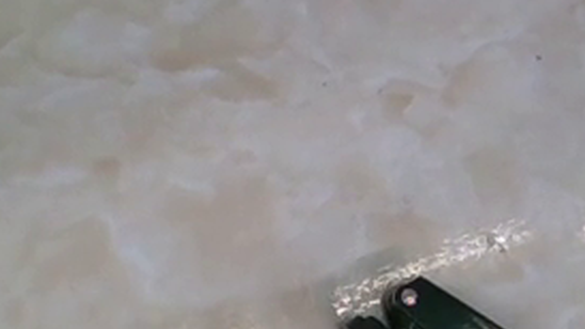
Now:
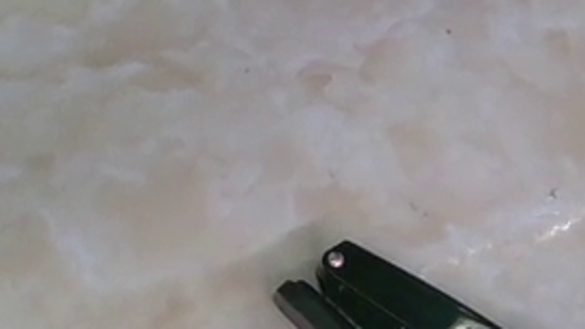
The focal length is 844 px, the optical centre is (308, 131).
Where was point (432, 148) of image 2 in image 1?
[513, 181]
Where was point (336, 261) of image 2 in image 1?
[409, 299]
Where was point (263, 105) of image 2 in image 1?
[339, 123]
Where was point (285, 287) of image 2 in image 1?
[354, 322]
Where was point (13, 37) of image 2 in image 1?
[84, 32]
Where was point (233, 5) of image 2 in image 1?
[314, 14]
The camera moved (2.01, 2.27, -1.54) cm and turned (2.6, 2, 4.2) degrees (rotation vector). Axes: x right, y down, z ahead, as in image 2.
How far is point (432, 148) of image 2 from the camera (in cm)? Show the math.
In image 1: (513, 181)
Lens distortion: small
With the camera's turn undone = (513, 181) rotated by (-2.6, -2, -4.2) degrees = (487, 205)
Shift in y = 205 - 148 = 57 px
Pixels from centre = 205 - 131 = 74 px
Depth = (focal length * move down - pixels from centre * move ahead) / shift = (844 * 2.27 - 74 * (-1.54)) / 57 = (1915.88 - (-113.96)) / 57 = 2029.84 / 57 = 35.6 cm
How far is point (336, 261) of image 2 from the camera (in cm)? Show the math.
In image 1: (409, 299)
Lens distortion: small
With the camera's turn undone = (409, 299) rotated by (-2.6, -2, -4.2) degrees = (394, 332)
Shift in y = 332 - 261 = 71 px
Pixels from centre = 332 - 131 = 201 px
Depth = (focal length * move down - pixels from centre * move ahead) / shift = (844 * 2.27 - 201 * (-1.54)) / 71 = (1915.88 - (-309.54)) / 71 = 2225.42 / 71 = 31.3 cm
